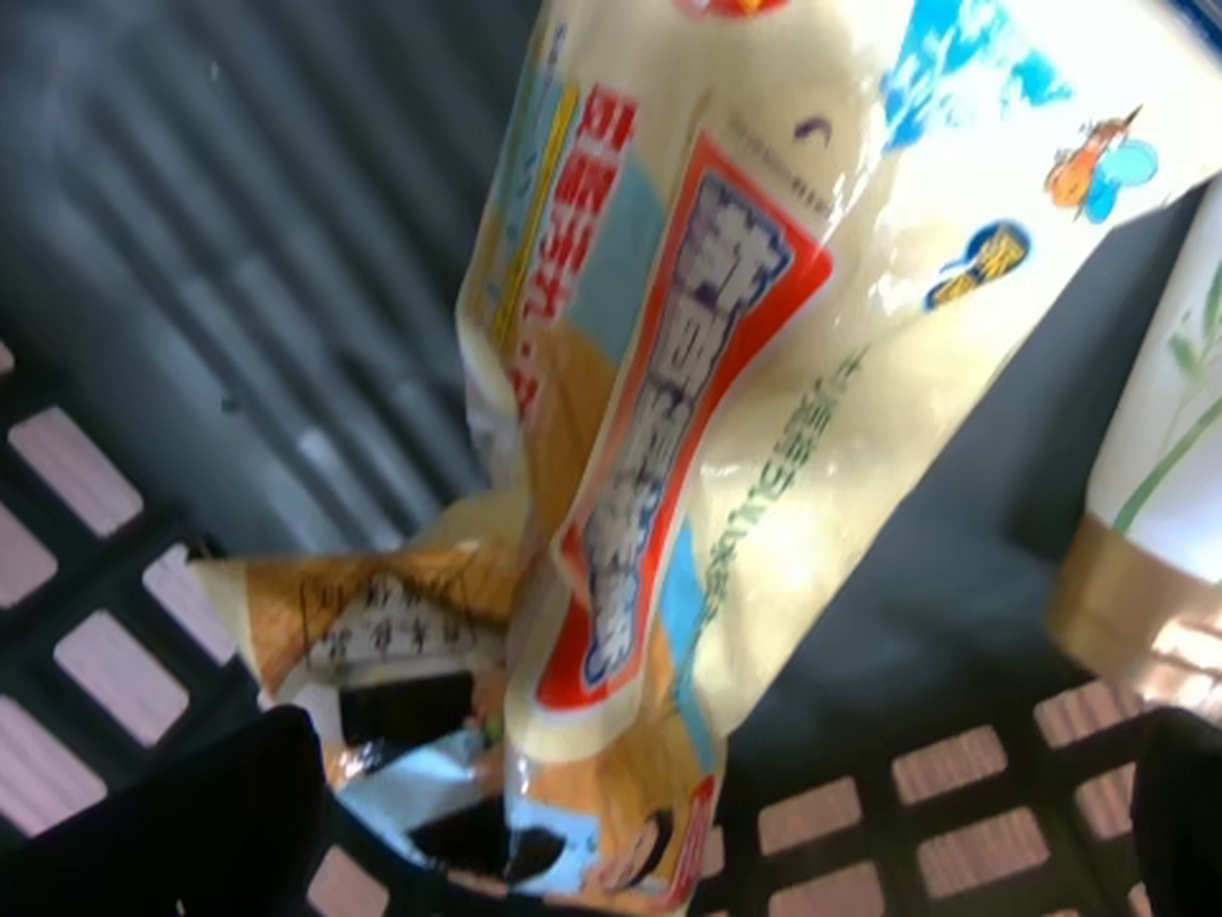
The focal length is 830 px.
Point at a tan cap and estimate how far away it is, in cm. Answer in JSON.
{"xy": [1210, 650], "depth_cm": 14.9}
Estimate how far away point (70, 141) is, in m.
0.161
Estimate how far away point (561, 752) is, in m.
0.112
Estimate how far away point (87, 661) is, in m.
0.151
